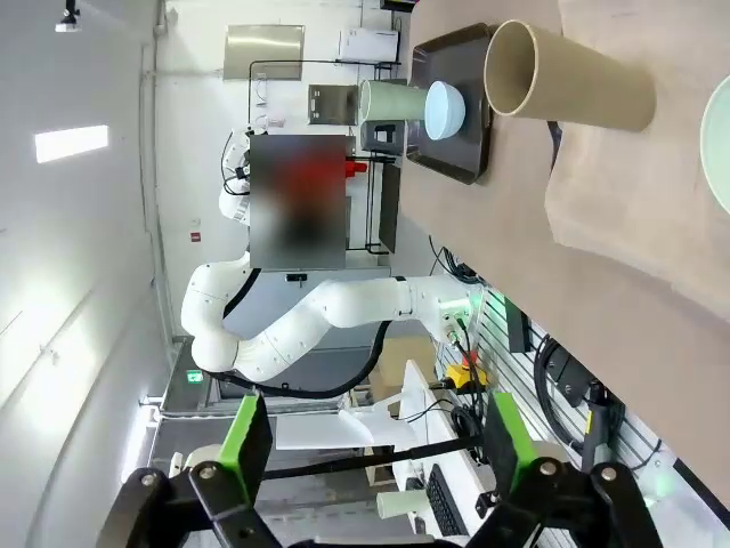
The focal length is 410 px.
How far does the spot at pixel column 188, row 444 lie from the point of view of this shot? I need it in metres. A rough figure will do. Reply in plain English.
Answer: That's 3.3 meters.
How far does the spot at pixel column 295, row 513 lie from the point of view of this shot? I need it in metres. A rough figure will do. Reply in plain English.
Answer: That's 3.0 meters.
How far does the spot at pixel column 40, row 409 lie from the point of view of this shot? I need it in metres. A rough figure will do. Reply in plain English.
Answer: That's 1.7 meters.
